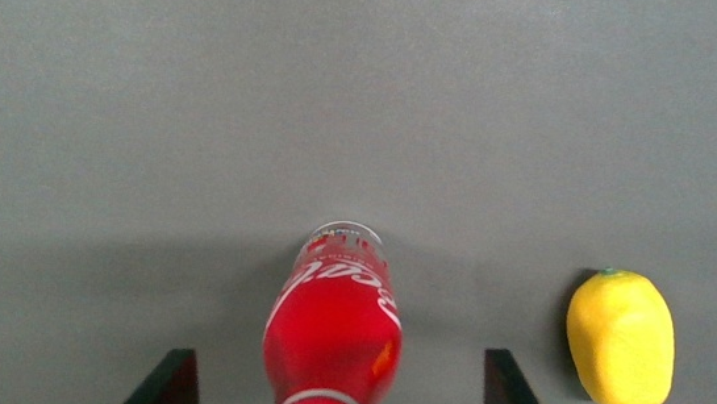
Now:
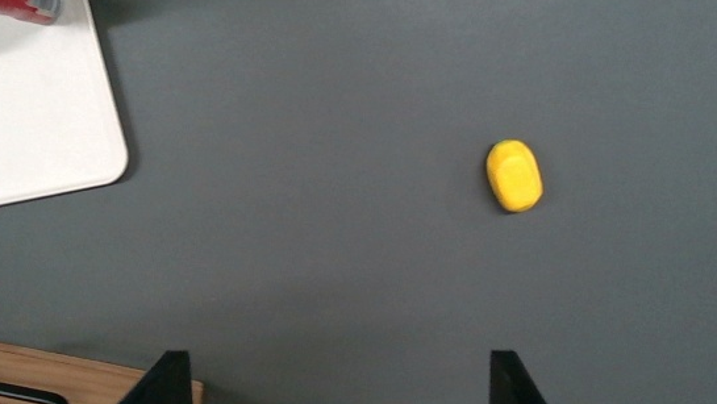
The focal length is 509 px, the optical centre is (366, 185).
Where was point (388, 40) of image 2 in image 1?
[434, 32]
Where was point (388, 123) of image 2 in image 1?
[402, 193]
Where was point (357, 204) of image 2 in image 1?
hidden
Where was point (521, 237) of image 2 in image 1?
out of view
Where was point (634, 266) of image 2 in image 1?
out of view
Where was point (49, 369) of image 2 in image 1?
out of view
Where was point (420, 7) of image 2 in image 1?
out of view
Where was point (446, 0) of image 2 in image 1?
out of view
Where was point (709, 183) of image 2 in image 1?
out of view
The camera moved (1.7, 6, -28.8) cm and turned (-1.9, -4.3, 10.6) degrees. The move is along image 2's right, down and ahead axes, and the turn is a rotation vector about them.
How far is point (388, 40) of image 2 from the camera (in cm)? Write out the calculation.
Match in image 1: (434, 32)
Lens distortion: small
With the camera's turn undone = (434, 32) rotated by (1.9, 4.3, -10.6) degrees = (442, -2)
Disparity in x = 442 - 388 = 54 px
Pixels from centre = 442 - 366 = 76 px
Depth = (focal length * move right - pixels from centre * move ahead) / disparity = (509 * 1.7 - 76 * (-28.8)) / 54 = (865.3 - (-2188.8)) / 54 = 3054.1 / 54 = 56.6 cm
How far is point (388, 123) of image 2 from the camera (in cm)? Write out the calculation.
Match in image 1: (402, 193)
Lens distortion: small
With the camera's turn undone = (402, 193) rotated by (1.9, 4.3, -10.6) degrees = (440, 166)
Disparity in x = 440 - 388 = 52 px
Pixels from centre = 440 - 366 = 74 px
Depth = (focal length * move right - pixels from centre * move ahead) / disparity = (509 * 1.7 - 74 * (-28.8)) / 52 = (865.3 - (-2131.2)) / 52 = 2996.5 / 52 = 57.6 cm
